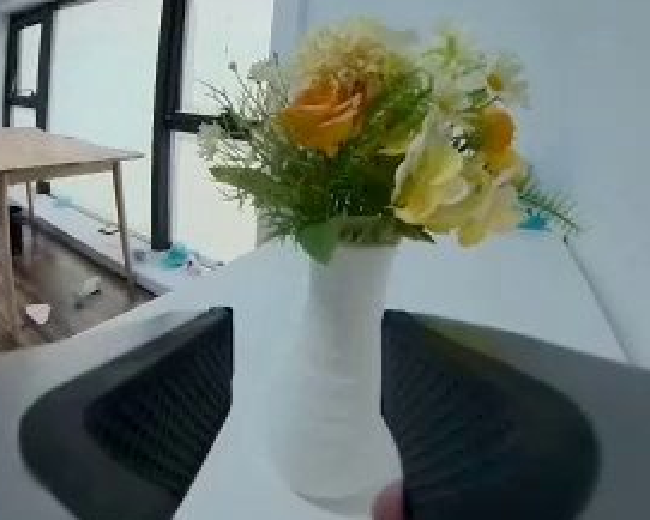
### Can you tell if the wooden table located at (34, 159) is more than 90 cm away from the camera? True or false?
true

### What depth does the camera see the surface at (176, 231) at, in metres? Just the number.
1.914

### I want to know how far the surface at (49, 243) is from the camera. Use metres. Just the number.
1.976

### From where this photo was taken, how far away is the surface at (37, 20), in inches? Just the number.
75.6

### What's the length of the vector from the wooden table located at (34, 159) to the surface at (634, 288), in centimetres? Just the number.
176.1

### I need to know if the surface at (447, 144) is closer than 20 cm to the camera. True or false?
true

